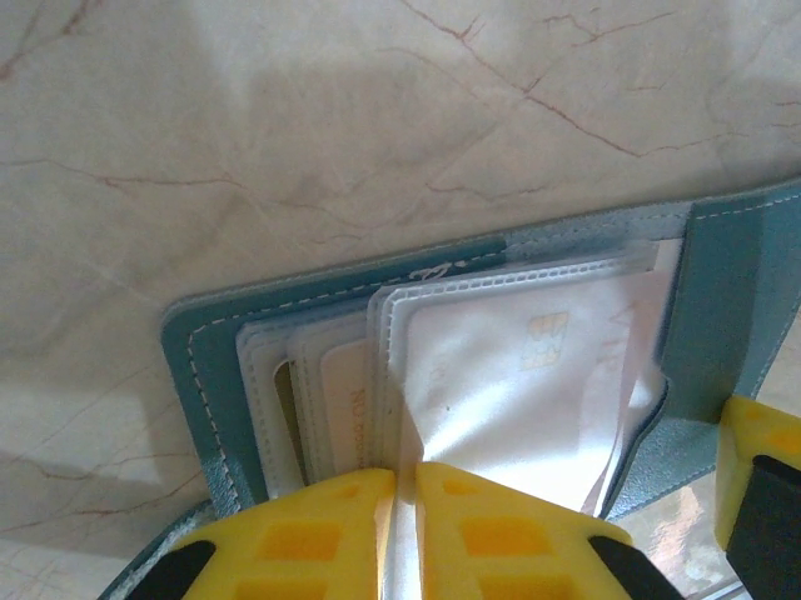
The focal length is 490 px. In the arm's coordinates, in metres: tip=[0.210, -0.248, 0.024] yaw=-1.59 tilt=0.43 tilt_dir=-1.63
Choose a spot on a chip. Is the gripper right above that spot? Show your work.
Chip: pixel (541, 340)
Going straight down, the gripper lands at: (397, 487)
Error right in the image ≈ 0.027 m
Error up in the image ≈ 0.027 m
Image right, in the arm's axes = (cos(yaw), sin(yaw)) = (cos(-1.59), sin(-1.59)) = (-0.019, -1.000)
Image up, in the arm's axes = (-sin(yaw), cos(yaw)) = (1.000, -0.019)
Move = error right × image right + error up × image up = 0.027 × (-0.019, -1.000) + 0.027 × (1.000, -0.019) = (0.026, -0.028) m
Target = tip + move = (0.210, -0.248) + (0.026, -0.028) = (0.236, -0.276) m
Distance to move = √(0.026² + (-0.028)²) = 0.038 m
Lined up (within 0.02 m)? 0.038 ≥ 0.02, so no
